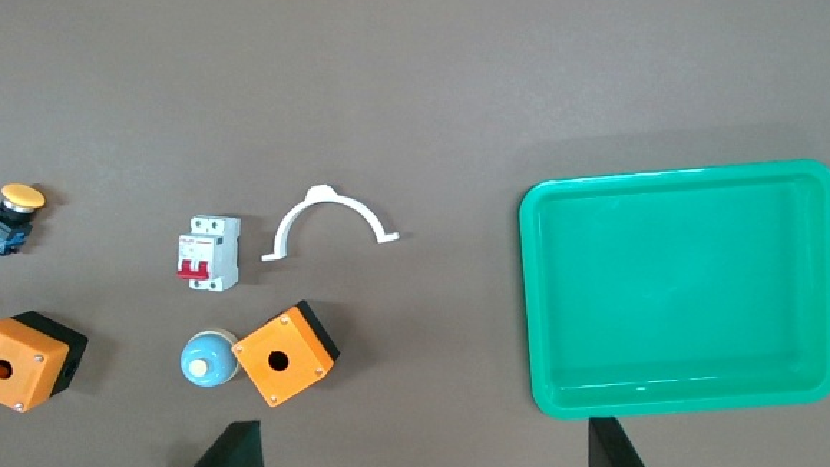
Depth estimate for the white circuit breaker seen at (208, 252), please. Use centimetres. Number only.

56.1

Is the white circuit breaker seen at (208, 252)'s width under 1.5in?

No

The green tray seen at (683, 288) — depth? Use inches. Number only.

24.0

